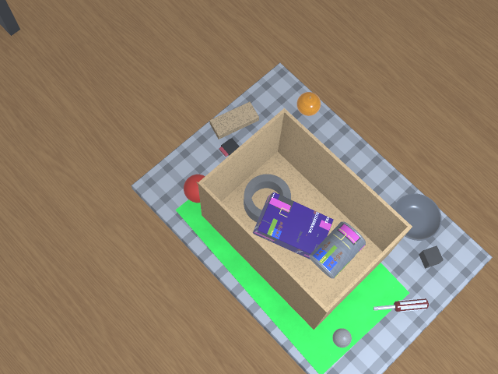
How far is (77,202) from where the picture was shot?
91.50 inches

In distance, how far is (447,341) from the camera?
2192 millimetres

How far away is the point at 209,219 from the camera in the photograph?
5.208 feet

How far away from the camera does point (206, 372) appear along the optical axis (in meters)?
2.135

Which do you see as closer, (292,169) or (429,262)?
(429,262)

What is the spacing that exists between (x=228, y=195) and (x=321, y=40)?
115.8 cm

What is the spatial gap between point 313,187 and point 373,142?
2.776ft

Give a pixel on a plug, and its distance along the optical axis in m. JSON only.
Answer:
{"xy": [229, 147], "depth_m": 1.685}

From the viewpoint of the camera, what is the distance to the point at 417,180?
2391 millimetres

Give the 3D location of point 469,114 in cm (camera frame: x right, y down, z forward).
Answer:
(82.0, -26.7, 249.0)

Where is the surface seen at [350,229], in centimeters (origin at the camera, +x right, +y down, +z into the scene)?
(22.0, 9.2, 145.5)

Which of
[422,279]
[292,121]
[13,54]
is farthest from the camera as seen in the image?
[13,54]

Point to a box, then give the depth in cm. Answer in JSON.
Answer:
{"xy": [234, 120], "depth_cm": 170.0}

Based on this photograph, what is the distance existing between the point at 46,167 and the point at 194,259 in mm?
623

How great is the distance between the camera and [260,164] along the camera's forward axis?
5.444 ft

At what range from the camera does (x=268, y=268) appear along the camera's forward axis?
1.461 meters

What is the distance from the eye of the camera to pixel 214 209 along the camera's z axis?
1.480 metres

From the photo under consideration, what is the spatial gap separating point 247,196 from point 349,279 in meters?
0.309

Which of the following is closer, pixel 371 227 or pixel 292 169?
pixel 371 227
